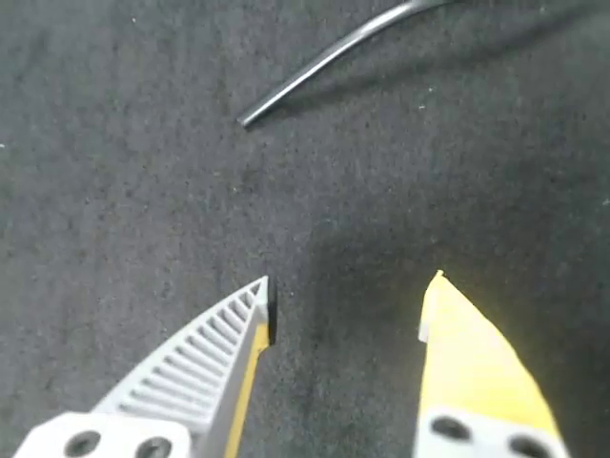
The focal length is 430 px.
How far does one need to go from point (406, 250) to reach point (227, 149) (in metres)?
0.07

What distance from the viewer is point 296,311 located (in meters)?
0.15

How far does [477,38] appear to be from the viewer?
0.468 ft

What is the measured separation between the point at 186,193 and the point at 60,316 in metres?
0.06

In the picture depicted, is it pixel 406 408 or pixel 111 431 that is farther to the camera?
pixel 406 408

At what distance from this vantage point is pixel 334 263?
0.484 ft

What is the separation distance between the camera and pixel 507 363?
91 mm

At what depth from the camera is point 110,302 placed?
0.500 feet

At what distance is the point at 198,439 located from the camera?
7.3cm

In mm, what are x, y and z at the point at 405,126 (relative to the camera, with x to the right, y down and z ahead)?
(37, -32, 145)

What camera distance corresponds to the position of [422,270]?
5.74 inches

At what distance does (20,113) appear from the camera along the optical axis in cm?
15.2

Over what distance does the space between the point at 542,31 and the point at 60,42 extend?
16.2cm

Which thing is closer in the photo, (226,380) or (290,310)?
(226,380)

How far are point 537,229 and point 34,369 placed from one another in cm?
18.0

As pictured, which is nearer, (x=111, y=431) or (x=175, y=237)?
(x=111, y=431)

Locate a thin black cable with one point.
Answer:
(333, 55)

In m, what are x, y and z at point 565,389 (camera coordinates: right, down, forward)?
(0.090, 0.055, 0.145)
